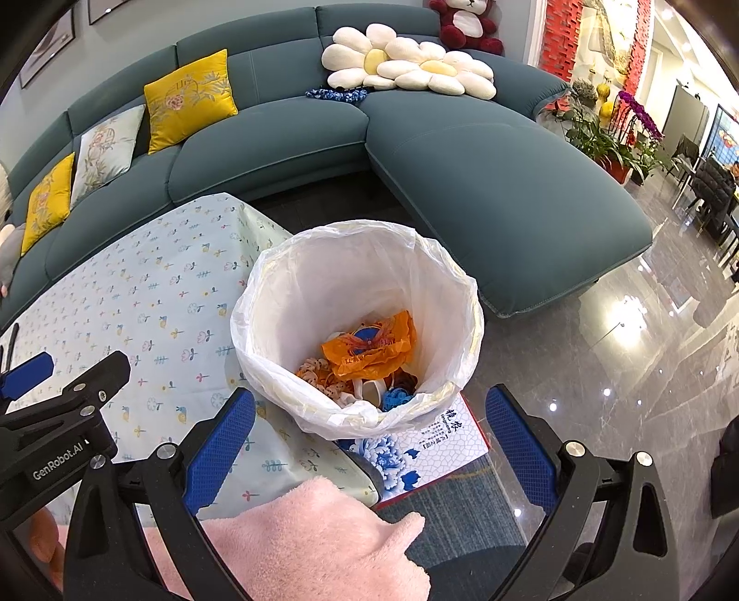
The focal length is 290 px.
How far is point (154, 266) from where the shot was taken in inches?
14.38

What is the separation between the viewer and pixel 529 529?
1.576 feet

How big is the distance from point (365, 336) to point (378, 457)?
204 mm

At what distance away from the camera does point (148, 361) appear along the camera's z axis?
0.904 feet

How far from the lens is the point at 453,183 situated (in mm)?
542

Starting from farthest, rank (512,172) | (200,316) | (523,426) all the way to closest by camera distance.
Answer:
1. (512,172)
2. (200,316)
3. (523,426)

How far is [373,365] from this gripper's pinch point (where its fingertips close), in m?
0.292

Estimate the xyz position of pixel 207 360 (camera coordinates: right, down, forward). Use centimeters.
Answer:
(-18.3, 5.5, 27.9)

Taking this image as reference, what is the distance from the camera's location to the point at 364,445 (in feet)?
1.438

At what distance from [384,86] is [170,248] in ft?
3.560

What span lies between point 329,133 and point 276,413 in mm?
855

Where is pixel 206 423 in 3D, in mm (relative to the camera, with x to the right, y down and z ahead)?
(-56, 39, 81)

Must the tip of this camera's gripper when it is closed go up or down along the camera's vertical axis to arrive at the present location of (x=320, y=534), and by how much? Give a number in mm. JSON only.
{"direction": "down", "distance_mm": 120}

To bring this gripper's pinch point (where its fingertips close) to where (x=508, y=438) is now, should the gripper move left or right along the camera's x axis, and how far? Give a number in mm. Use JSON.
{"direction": "right", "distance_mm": 49}

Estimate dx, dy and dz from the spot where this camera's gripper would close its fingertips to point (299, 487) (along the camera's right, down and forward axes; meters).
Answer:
(-0.061, 0.110, 0.070)

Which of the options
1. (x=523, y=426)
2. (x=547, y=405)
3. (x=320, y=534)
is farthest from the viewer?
(x=547, y=405)

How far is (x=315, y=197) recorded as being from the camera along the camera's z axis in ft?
3.761

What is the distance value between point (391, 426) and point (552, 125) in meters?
1.797

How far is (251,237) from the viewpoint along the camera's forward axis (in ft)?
1.503

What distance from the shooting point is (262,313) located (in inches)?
11.49

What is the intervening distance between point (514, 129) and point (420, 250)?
0.715m

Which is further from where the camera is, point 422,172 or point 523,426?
point 422,172

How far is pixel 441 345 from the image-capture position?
36.2cm

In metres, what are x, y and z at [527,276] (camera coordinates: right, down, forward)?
(0.270, -0.060, 0.444)

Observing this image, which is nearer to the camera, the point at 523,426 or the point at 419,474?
the point at 523,426

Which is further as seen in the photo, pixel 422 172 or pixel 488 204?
pixel 422 172

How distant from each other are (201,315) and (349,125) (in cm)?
79.4
